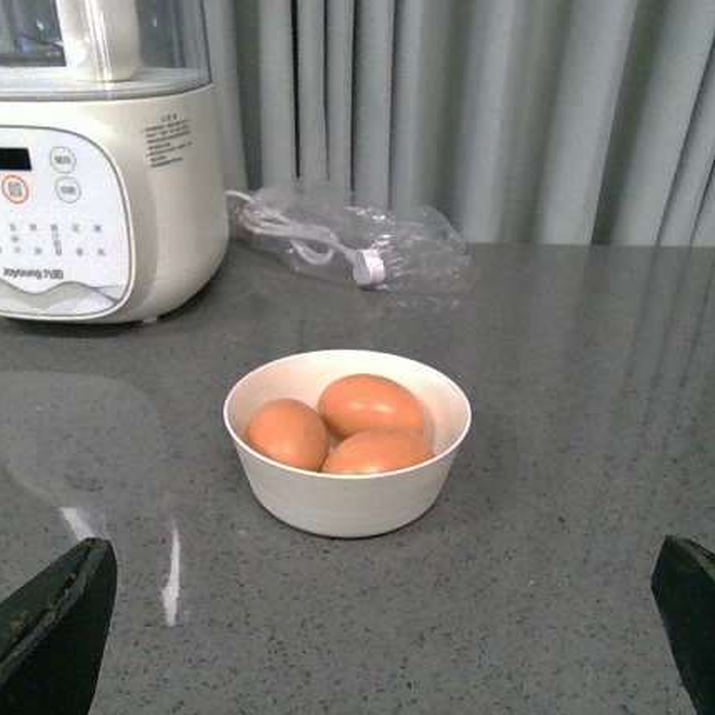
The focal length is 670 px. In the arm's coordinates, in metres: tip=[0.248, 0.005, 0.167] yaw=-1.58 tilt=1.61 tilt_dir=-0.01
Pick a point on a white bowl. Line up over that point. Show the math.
White bowl: at (344, 507)
Where the gripper would land: below the picture
Error right in the picture ≈ -0.001 m
Error up in the picture ≈ 0.156 m
Picture right, in the arm's axes = (cos(yaw), sin(yaw)) = (cos(-1.58), sin(-1.58)) = (-0.009, -1.000)
Picture up, in the arm's axes = (-sin(yaw), cos(yaw)) = (1.000, -0.009)
Move = error right × picture right + error up × picture up = -0.001 × (-0.009, -1.000) + 0.156 × (1.000, -0.009) = (0.156, 0.000) m
Goal = tip + move = (0.248, 0.005) + (0.156, 0.000) = (0.404, 0.005) m
Distance to move = √(0.156² + 0.000²) = 0.156 m
Lined up already (within 0.02 m)? 0.156 ≥ 0.02, so no
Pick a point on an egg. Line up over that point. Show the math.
Egg: at (285, 432)
Where the gripper would land: below the picture
Error right in the picture ≈ -0.028 m
Error up in the picture ≈ 0.194 m
Picture right, in the arm's axes = (cos(yaw), sin(yaw)) = (cos(-1.58), sin(-1.58)) = (-0.009, -1.000)
Picture up, in the arm's axes = (-sin(yaw), cos(yaw)) = (1.000, -0.009)
Move = error right × picture right + error up × picture up = -0.028 × (-0.009, -1.000) + 0.194 × (1.000, -0.009) = (0.194, 0.026) m
Goal = tip + move = (0.248, 0.005) + (0.194, 0.026) = (0.442, 0.031) m
Distance to move = √(0.194² + 0.026²) = 0.196 m
Lined up already (within 0.02 m)? 0.196 ≥ 0.02, so no
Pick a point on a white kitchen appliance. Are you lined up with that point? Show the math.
White kitchen appliance: at (67, 162)
Where the gripper would land: below the picture
Error right in the picture ≈ -0.172 m
Error up in the picture ≈ 0.369 m
Picture right, in the arm's axes = (cos(yaw), sin(yaw)) = (cos(-1.58), sin(-1.58)) = (-0.009, -1.000)
Picture up, in the arm's axes = (-sin(yaw), cos(yaw)) = (1.000, -0.009)
Move = error right × picture right + error up × picture up = -0.172 × (-0.009, -1.000) + 0.369 × (1.000, -0.009) = (0.371, 0.169) m
Goal = tip + move = (0.248, 0.005) + (0.371, 0.169) = (0.619, 0.174) m
Distance to move = √(0.371² + 0.169²) = 0.408 m
Lined up (within 0.02 m)? 0.408 ≥ 0.02, so no
